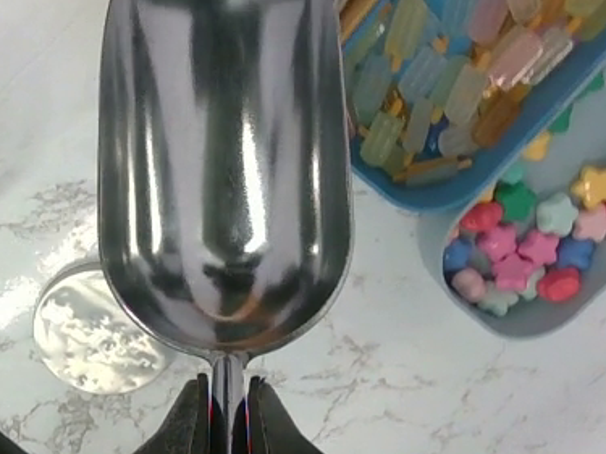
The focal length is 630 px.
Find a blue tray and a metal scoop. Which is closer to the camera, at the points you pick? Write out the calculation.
Blue tray: pixel (545, 100), depth ≈ 30.9 cm
Metal scoop: pixel (227, 163), depth ≈ 10.4 cm
Comparison: 10.4 < 30.9
Answer: metal scoop
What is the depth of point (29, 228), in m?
0.352
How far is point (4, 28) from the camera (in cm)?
30.6
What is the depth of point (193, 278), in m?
0.106
